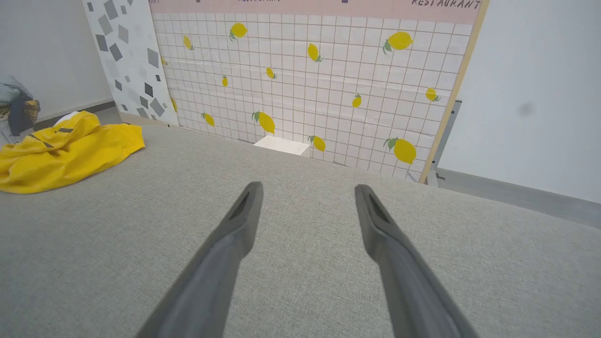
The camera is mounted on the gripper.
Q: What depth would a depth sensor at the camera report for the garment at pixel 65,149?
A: It's 13.9 inches away.
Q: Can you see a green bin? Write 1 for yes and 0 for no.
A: 0
